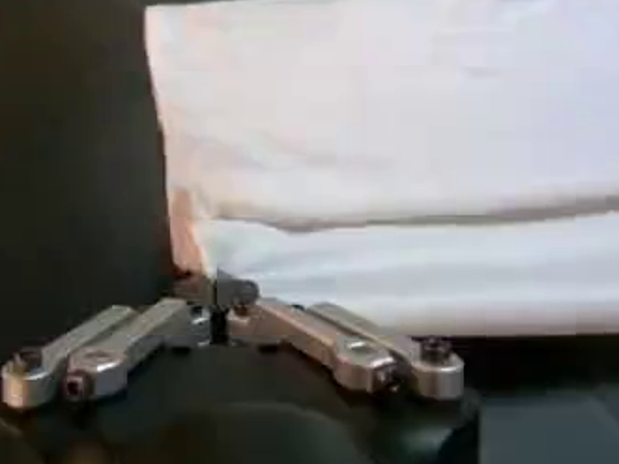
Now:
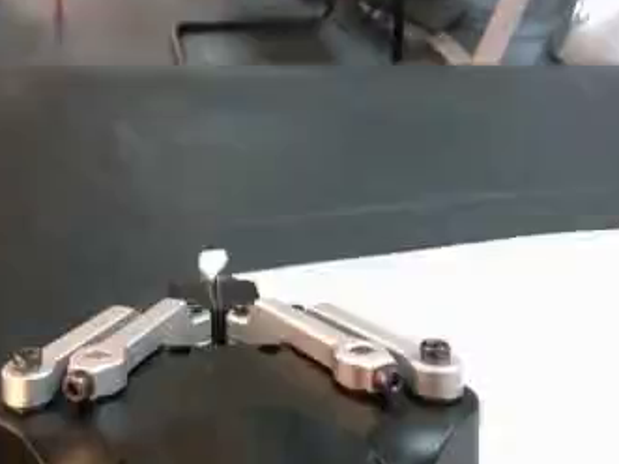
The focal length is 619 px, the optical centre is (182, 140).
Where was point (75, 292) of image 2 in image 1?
[96, 41]
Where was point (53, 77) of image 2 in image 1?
out of view
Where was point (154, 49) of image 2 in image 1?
hidden
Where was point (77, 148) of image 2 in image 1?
out of view
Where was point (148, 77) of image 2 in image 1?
out of view
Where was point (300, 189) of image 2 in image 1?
out of view
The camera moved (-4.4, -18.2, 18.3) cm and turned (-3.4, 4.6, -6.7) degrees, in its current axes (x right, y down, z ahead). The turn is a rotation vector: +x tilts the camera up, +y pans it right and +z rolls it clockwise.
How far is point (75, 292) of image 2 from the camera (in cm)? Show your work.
Match in image 1: (96, 41)
Lens distortion: small
Corrected for the turn = (96, 41) rotated by (3.4, -4.6, 6.7) degrees = (58, -11)
Disparity in y = -11 - 292 = -303 px
Pixels from centre = -11 - 140 = -151 px
Depth = (focal length * move down - pixels from centre * move ahead) / disparity = (619 * (-18.2) - (-151) * 18.3) / (-303) = (-11265.8 - (-2763.3)) / (-303) = -8502.5 / (-303) = 28.1 cm
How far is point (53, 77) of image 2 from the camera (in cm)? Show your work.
Match in image 1: out of view, so can't triangulate
Estimated depth: about 39.7 cm
